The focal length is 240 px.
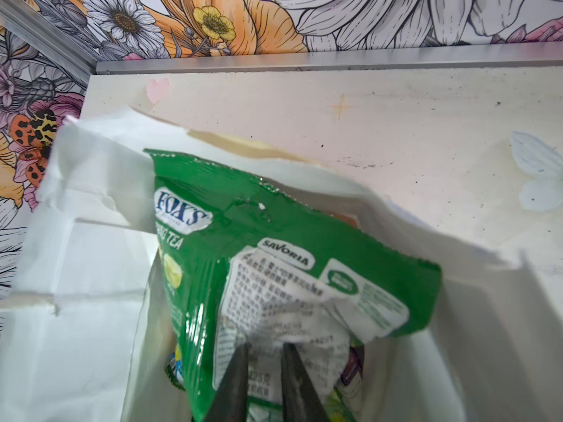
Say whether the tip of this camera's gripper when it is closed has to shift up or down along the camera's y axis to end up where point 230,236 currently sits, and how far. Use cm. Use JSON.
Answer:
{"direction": "up", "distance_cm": 4.6}

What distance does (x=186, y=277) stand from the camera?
0.091 metres

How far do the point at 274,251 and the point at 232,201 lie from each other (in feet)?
0.097

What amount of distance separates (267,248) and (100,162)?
2.98 inches

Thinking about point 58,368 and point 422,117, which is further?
point 422,117

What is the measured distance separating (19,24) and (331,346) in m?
0.678

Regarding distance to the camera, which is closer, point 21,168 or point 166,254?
point 166,254

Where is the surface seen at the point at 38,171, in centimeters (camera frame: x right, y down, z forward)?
(-50.7, -7.7, 45.8)

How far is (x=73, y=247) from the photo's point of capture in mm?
94

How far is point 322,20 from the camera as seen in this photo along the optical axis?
33.3 cm

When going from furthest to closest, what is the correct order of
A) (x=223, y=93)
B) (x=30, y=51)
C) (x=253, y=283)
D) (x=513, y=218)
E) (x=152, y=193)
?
1. (x=30, y=51)
2. (x=223, y=93)
3. (x=513, y=218)
4. (x=152, y=193)
5. (x=253, y=283)

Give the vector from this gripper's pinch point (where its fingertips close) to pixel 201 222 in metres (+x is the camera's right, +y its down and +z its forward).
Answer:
(-0.025, -0.050, 0.005)

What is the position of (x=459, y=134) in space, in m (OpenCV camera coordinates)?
(0.207, -0.084, 0.302)

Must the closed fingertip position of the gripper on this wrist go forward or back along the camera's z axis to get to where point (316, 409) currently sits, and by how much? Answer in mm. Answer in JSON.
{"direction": "back", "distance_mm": 32}

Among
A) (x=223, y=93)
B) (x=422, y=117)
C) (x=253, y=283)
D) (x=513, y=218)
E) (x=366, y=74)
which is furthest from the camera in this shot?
(x=223, y=93)

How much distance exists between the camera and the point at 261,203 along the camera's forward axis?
3.95 inches

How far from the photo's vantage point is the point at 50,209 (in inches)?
3.32

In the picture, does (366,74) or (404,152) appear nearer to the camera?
(404,152)

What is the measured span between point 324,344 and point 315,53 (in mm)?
401

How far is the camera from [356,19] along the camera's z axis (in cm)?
32.4

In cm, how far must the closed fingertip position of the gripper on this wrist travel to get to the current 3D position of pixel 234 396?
3.0

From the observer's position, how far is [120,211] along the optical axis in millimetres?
107

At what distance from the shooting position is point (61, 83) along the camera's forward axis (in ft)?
1.580

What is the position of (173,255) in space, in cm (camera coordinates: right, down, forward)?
(-4.6, 1.8, 9.5)

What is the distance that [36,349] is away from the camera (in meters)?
0.087

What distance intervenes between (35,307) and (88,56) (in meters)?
0.625

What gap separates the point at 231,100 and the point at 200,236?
13.67 inches
